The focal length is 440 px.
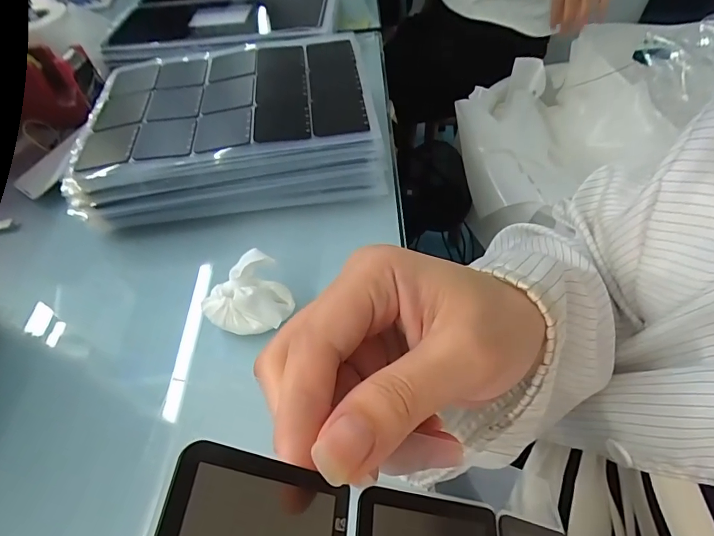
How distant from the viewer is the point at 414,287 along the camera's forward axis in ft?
0.500

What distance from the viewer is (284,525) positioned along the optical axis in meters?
0.111

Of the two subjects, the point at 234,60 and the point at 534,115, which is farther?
the point at 534,115

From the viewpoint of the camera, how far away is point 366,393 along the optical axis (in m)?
0.127

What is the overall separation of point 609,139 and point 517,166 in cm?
20.9

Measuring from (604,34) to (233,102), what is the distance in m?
0.737

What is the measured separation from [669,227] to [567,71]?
83.6cm

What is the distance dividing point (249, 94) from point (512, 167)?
1.544 ft

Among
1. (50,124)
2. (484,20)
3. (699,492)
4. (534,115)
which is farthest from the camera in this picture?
(484,20)

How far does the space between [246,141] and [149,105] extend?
0.128 metres

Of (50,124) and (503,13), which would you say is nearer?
(50,124)

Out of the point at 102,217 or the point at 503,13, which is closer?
the point at 102,217

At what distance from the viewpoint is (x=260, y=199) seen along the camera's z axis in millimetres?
397

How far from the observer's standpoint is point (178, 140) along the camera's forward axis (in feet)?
1.278

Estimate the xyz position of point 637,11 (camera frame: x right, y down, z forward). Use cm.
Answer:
(89.7, -81.9, 139.3)

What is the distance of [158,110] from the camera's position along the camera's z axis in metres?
0.421

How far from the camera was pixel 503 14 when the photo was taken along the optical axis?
3.206 feet

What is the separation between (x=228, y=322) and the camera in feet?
1.056

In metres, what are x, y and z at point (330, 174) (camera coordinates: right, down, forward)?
(-0.023, -0.083, 0.385)

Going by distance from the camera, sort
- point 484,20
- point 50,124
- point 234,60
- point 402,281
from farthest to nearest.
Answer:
1. point 484,20
2. point 50,124
3. point 234,60
4. point 402,281

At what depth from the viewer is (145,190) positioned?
1.260 ft

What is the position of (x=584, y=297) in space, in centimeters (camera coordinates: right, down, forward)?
(10.4, 1.4, 20.0)

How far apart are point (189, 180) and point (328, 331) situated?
0.970ft
